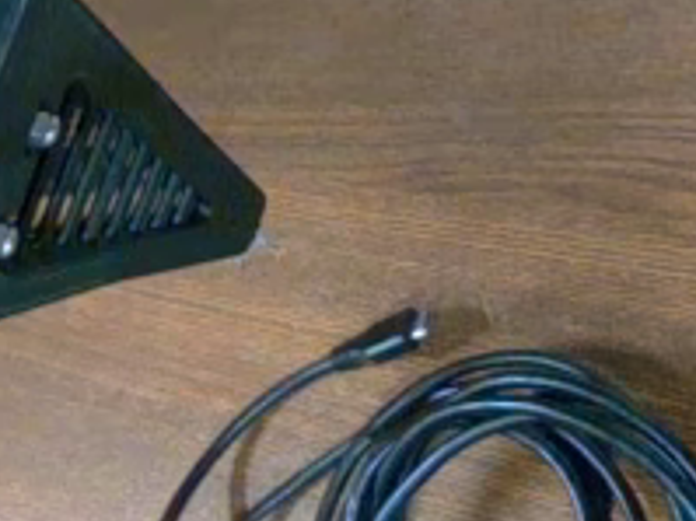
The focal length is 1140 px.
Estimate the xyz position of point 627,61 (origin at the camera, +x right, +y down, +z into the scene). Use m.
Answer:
(0.102, -0.072, 0.403)

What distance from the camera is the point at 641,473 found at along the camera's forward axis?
13.15 inches

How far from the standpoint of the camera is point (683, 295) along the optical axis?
0.35 m

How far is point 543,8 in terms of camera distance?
438 mm

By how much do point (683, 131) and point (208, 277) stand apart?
0.21m

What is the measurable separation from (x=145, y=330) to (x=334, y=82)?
13.3 cm

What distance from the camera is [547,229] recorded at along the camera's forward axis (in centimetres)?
39.5

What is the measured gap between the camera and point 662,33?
1.307 feet

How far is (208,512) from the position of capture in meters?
0.43

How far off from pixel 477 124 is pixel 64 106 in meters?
0.23

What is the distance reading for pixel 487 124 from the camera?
1.410 ft

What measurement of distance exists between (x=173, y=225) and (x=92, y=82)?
1.56 inches

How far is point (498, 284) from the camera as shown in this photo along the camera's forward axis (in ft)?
1.30

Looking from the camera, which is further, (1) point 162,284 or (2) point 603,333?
(1) point 162,284

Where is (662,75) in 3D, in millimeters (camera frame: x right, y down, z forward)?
(112, -65, 391)

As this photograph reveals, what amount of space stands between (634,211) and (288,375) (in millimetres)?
143

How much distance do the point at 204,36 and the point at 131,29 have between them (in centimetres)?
5.7

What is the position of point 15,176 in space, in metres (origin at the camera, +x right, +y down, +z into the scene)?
(-0.060, -0.015, 0.219)

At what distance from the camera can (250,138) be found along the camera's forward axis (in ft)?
1.67
